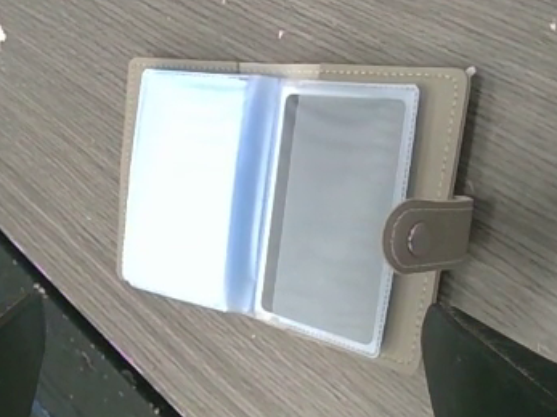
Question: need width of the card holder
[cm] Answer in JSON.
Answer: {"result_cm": 10.1}

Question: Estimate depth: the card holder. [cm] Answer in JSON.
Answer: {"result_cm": 26.3}

